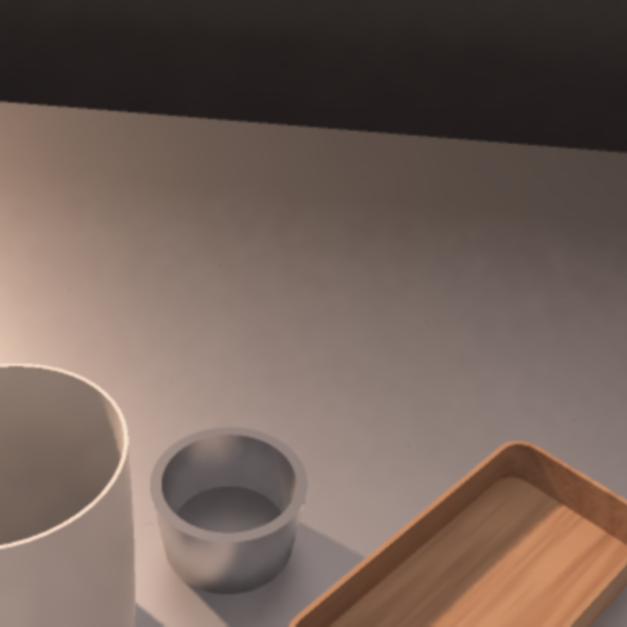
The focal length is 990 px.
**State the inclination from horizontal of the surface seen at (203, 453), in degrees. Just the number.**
83

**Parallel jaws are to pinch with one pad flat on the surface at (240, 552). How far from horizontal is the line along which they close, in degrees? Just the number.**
7

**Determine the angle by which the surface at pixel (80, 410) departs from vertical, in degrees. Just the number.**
0

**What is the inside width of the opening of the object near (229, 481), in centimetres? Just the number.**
4.9

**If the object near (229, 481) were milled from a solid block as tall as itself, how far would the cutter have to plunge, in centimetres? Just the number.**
2.5

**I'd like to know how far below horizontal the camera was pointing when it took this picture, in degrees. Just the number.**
36

